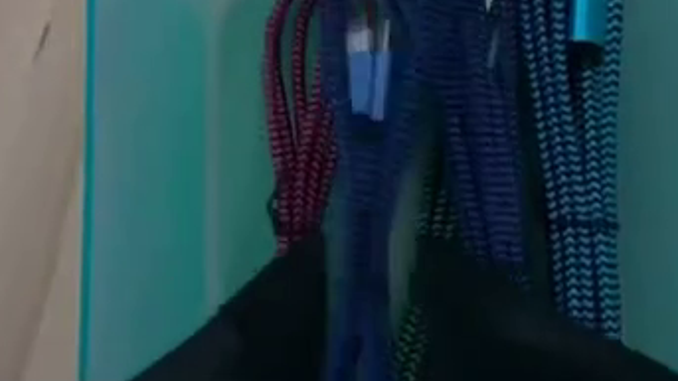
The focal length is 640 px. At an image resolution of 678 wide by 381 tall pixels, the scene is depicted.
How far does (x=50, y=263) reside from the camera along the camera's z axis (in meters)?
0.175

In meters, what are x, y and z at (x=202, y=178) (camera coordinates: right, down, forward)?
(-0.037, -0.003, 0.174)

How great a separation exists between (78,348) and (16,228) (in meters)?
0.038

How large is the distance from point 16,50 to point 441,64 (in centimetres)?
12.4

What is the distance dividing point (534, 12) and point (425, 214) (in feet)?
0.174

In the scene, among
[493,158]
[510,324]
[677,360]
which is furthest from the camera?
[677,360]

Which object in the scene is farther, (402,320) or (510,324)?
(402,320)

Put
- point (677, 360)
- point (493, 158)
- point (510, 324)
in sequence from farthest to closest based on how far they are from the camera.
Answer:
1. point (677, 360)
2. point (493, 158)
3. point (510, 324)

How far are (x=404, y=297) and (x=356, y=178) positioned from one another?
29 mm

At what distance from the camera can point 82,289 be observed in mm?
171

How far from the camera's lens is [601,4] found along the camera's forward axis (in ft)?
0.472

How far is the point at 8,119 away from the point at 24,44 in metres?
0.022

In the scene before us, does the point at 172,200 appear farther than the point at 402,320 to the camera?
Yes

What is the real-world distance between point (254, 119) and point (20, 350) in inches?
3.51

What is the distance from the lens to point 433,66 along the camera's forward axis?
140 mm

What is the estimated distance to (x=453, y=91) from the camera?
0.139 metres

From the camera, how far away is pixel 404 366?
13.8 centimetres

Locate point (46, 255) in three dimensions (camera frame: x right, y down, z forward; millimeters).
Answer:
(-81, 18, 175)

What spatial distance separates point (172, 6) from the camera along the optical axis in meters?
0.179

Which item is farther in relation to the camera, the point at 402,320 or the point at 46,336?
the point at 46,336

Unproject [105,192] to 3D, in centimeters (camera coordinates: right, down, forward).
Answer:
(-6.4, 0.0, 17.4)

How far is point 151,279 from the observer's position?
6.72 inches

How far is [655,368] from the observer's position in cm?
6.6
